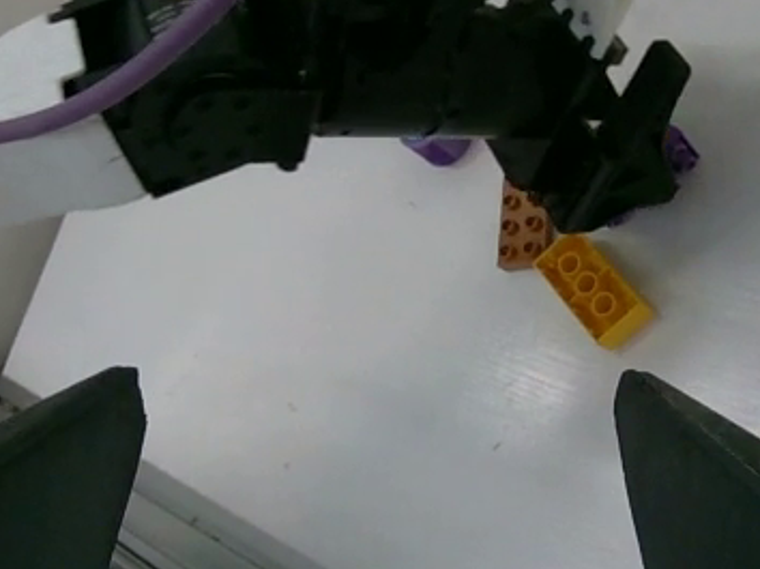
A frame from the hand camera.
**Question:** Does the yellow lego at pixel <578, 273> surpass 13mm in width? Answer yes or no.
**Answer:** yes

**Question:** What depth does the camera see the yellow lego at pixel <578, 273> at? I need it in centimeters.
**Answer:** Its depth is about 45.6cm.

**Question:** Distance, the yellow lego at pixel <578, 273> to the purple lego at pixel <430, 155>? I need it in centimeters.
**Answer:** Roughly 14.8cm in a straight line.

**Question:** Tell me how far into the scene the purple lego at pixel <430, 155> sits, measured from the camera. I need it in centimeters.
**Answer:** Its depth is about 55.4cm.

